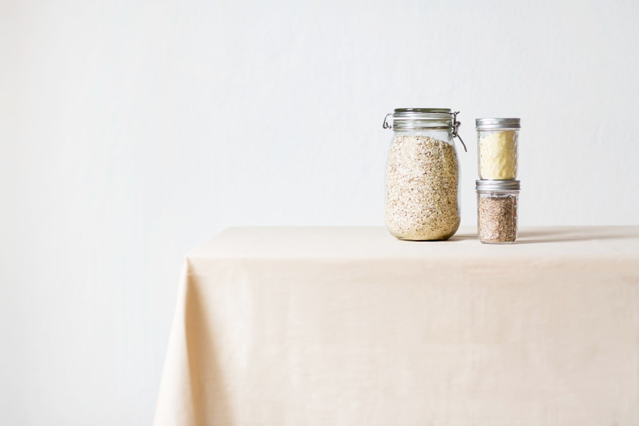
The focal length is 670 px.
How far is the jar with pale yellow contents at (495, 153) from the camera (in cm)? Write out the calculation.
Edges: (498, 118), (498, 180)
Real size: about 11.0 cm
Size in the image = 180 - 118 = 62 px
Distance from the camera = focal length * real size / size in the image = 670 * 11.0 / 62 = 118.9 cm
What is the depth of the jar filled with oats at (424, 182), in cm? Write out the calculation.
Edges: (423, 108), (426, 241)
Real size: about 23.8 cm
Size in the image = sqrt((426 - 423)^2 + (241 - 108)^2) = 133 px
Distance from the camera = focal length * real size / size in the image = 670 * 23.8 / 133 = 119.9 cm
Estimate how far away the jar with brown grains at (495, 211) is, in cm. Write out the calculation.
Edges: (497, 180), (497, 243)
Real size: about 11.1 cm
Size in the image = 243 - 180 = 63 px
Distance from the camera = focal length * real size / size in the image = 670 * 11.1 / 63 = 118.0 cm
